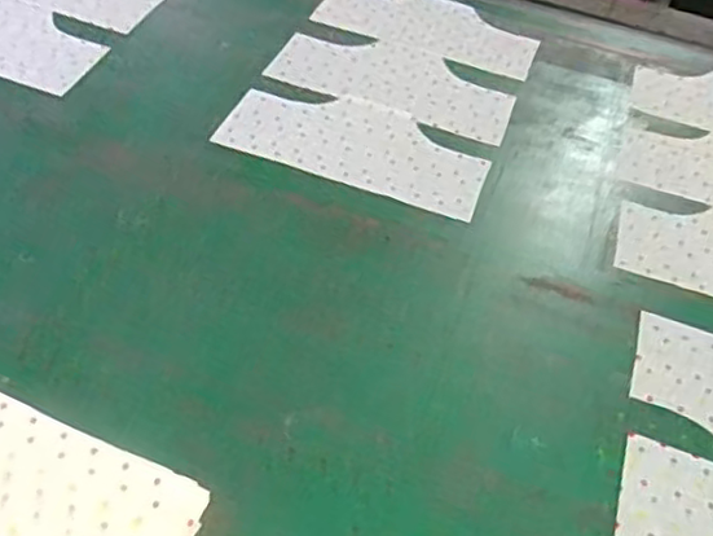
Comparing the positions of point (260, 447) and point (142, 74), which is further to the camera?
point (142, 74)

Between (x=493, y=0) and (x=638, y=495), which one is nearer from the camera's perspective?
(x=638, y=495)

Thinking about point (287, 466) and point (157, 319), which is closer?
point (287, 466)

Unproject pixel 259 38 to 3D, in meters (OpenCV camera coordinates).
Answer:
(-0.140, -0.331, 1.151)

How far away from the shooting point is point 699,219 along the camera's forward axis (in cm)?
98.9

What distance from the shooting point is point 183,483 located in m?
0.622

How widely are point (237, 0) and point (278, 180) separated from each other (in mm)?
412

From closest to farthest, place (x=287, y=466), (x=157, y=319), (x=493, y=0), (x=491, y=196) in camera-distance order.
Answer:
(x=287, y=466) → (x=157, y=319) → (x=491, y=196) → (x=493, y=0)

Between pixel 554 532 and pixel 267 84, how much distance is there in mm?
681

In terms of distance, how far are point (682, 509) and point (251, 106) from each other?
2.223ft

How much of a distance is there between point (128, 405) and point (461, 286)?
36.6cm

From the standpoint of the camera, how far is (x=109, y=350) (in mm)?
742

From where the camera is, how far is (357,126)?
1.028 meters

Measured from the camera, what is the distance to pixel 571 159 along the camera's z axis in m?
1.034

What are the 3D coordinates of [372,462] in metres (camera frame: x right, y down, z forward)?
(0.013, 0.167, 0.681)

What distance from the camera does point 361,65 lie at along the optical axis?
3.708 feet

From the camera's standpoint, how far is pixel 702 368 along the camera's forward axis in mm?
813

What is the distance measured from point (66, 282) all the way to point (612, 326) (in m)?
0.566

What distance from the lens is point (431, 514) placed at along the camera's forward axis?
0.657 metres

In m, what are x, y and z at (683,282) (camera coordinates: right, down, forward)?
(0.364, 0.017, 0.903)

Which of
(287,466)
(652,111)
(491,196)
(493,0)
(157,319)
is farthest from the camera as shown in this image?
(493,0)

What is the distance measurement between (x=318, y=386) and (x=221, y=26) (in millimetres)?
647

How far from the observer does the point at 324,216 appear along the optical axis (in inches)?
36.03
